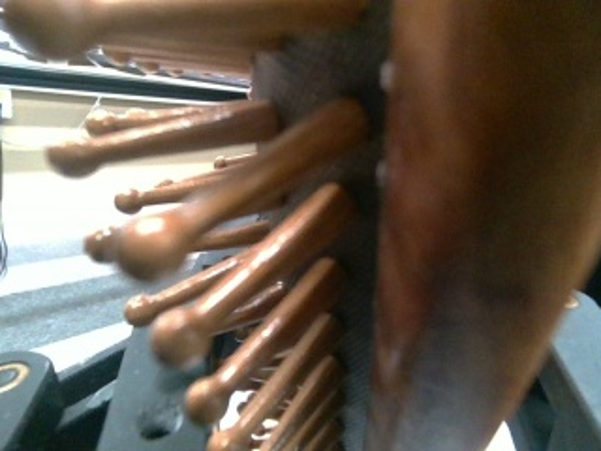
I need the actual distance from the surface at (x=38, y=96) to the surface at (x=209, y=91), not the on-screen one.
Looks like 0.52 metres.
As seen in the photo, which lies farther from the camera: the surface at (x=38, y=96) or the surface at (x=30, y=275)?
The surface at (x=30, y=275) is farther.
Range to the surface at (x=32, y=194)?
It's 1.31 metres away.
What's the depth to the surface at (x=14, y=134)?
1.20 metres, roughly.
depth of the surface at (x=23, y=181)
Looks like 1.27 metres.
